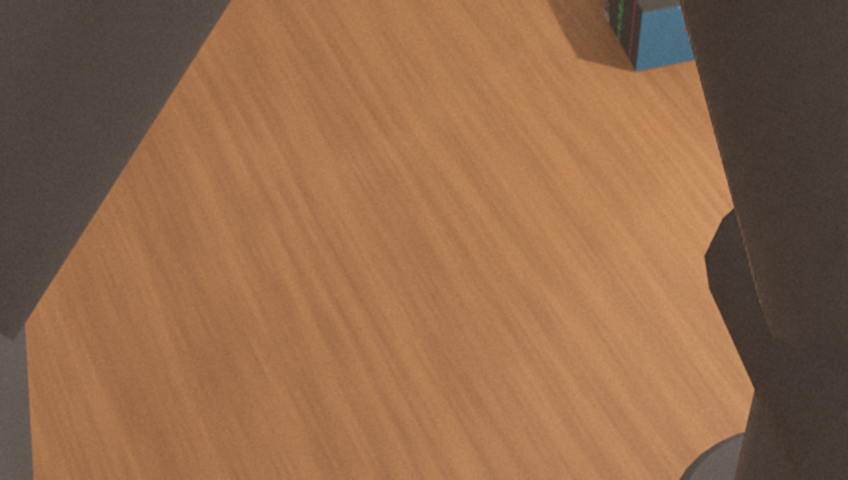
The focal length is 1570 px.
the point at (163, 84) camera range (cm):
22.9
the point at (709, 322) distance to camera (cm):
66.3
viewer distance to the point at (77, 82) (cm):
21.6
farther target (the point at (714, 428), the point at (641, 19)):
point at (641, 19)
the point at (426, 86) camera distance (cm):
76.7
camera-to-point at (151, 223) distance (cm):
70.7
